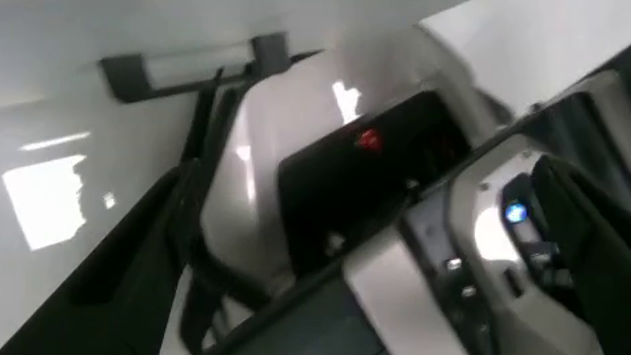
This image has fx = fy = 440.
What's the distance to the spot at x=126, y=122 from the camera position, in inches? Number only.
24
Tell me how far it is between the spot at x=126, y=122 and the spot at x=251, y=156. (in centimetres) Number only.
24
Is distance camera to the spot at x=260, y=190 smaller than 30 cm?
No.
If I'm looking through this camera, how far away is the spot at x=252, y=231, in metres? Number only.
0.47
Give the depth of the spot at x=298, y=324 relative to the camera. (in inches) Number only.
10
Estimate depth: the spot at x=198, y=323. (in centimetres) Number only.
49
